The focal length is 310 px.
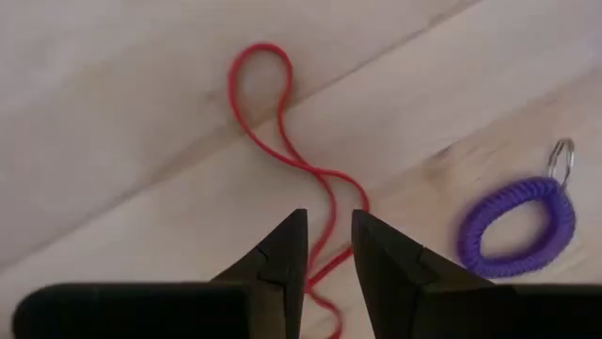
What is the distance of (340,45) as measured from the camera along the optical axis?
0.107 m

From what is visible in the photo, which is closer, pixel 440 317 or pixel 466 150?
pixel 440 317

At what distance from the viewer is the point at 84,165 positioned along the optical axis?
0.108 meters

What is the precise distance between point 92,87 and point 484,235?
0.555 ft

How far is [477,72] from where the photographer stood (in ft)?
0.382

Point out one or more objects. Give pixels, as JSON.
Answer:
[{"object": "thin red rubber band", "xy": [283, 141]}, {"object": "purple coil ring", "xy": [516, 224]}]

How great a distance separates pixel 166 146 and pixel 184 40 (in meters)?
0.037

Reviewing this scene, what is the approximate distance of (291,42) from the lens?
0.105 m

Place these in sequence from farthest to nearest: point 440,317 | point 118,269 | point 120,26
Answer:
point 118,269 > point 120,26 > point 440,317

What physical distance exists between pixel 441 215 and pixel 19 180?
0.538 ft

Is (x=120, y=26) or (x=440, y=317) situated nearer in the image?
(x=440, y=317)

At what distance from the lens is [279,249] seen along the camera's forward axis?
7.4cm

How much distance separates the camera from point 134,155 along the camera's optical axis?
0.110 metres

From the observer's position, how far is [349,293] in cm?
13.8

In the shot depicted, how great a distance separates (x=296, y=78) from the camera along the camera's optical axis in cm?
10.9

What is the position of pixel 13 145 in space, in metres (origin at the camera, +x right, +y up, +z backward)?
(-0.100, 0.009, -0.104)

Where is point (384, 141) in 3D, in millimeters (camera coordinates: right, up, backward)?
(32, 12, -120)

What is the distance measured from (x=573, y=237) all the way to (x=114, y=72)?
209 mm
